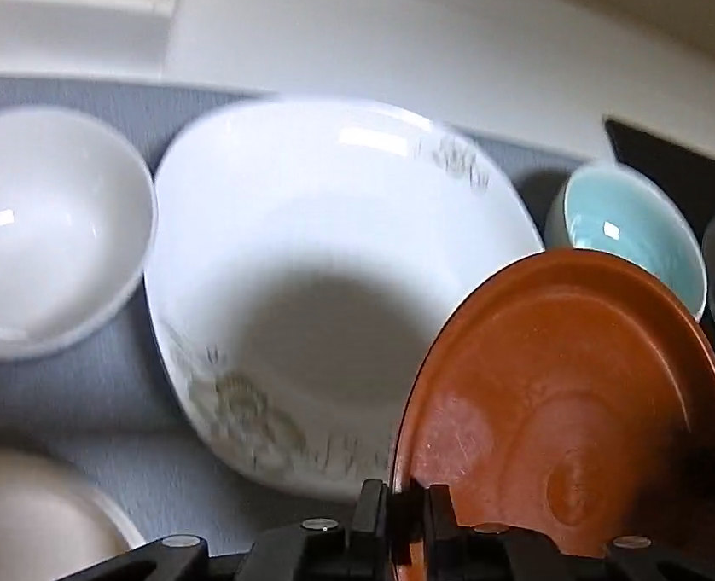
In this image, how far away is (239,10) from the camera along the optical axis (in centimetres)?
41.6

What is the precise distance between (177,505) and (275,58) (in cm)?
28.7

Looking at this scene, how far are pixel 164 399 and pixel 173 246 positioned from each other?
0.070 m

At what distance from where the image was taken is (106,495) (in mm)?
241

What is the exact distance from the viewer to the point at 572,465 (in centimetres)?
18.1

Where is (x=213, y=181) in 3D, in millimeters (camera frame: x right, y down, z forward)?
(-71, -55, 309)

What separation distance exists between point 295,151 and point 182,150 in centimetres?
6.6

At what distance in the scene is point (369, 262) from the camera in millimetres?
335

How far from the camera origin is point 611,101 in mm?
532

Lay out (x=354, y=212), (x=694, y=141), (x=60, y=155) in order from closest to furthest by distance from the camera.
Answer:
(x=60, y=155) → (x=354, y=212) → (x=694, y=141)

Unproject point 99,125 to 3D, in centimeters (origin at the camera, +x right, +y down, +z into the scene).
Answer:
(-11.2, -7.3, 25.7)

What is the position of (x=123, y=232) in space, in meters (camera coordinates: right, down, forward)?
(-0.104, -0.027, 0.271)

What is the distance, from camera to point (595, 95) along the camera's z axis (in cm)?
52.5

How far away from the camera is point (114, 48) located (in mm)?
337

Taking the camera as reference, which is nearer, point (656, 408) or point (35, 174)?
point (656, 408)

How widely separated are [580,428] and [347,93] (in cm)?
29.3

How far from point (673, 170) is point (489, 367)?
44.2 centimetres

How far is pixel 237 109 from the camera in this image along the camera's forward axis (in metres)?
0.310

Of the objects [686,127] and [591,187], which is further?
[686,127]

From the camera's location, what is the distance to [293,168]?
1.102 ft

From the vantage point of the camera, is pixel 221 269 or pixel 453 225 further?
pixel 453 225

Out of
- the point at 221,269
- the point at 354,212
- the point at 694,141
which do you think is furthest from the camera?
the point at 694,141

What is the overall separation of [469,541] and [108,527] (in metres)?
0.187
